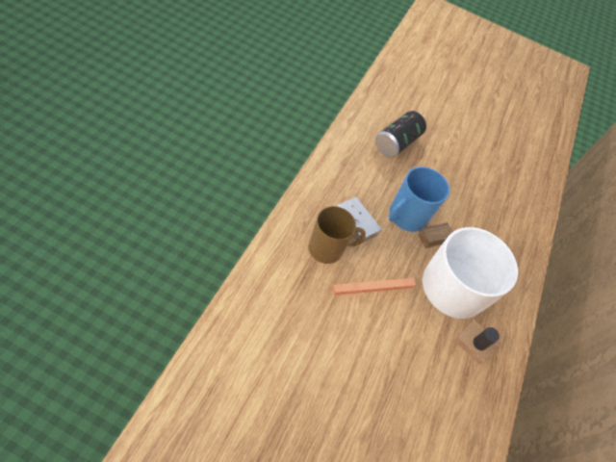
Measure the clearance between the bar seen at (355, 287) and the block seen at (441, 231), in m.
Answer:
0.089 meters
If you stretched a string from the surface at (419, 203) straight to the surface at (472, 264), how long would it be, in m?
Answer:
0.179 meters
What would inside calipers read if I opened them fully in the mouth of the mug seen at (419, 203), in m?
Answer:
0.086 meters
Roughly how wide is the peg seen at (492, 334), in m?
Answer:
0.028 meters
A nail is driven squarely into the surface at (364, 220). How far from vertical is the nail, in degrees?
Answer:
1 deg
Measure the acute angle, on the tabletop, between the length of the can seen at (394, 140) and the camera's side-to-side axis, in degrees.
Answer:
47 deg
